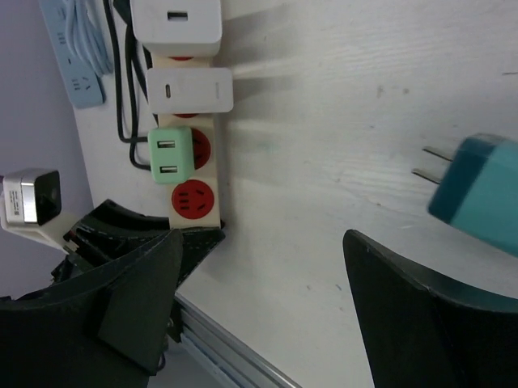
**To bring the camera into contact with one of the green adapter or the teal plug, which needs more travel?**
The green adapter.

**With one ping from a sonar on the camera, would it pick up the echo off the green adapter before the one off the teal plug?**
No.

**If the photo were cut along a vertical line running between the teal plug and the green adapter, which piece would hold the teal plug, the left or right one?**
Right.

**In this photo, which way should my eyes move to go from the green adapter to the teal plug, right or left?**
Right.

